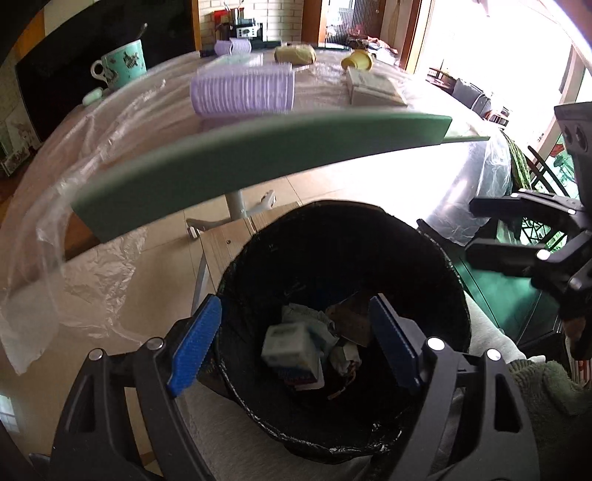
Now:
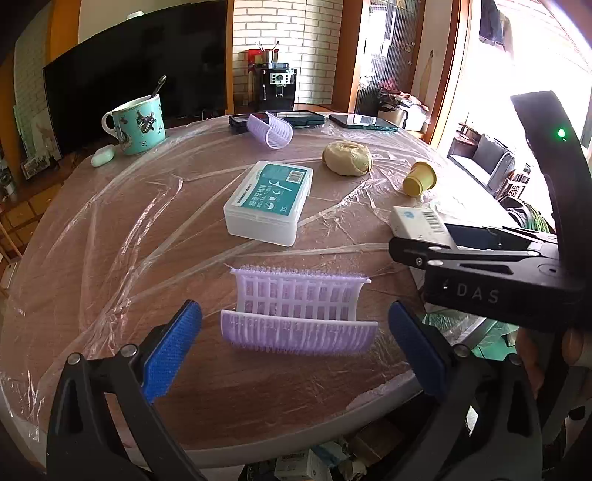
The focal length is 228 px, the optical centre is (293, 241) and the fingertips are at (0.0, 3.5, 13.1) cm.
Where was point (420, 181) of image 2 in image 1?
[356, 61]
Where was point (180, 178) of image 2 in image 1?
[163, 80]
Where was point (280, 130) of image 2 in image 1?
[241, 46]
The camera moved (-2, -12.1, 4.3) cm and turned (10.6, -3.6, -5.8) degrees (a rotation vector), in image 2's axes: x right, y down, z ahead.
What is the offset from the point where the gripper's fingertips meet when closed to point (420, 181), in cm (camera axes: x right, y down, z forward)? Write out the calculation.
In image 1: (356, 61)
Lens distortion: too large to triangulate
Depth by eye ≈ 21.6 cm
Right of the camera ≈ 13.9 cm
Down from the camera ≈ -6.7 cm
Offset = (right, down, depth) − fingertips = (13.9, -6.7, 21.6) − (0.0, 3.5, 13.1) = (13.9, -10.2, 8.5) cm
Is that point where the fingertips would close? no
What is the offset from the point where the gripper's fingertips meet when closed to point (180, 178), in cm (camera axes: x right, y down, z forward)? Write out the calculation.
In image 1: (163, 80)
Lens distortion: too large to triangulate
Depth by eye ≈ 22.4 cm
Right of the camera ≈ -12.7 cm
Down from the camera ≈ -7.1 cm
Offset = (right, down, depth) − fingertips = (-12.7, -7.1, 22.4) − (0.0, 3.5, 13.1) = (-12.7, -10.6, 9.3) cm
Is that point where the fingertips would close? no
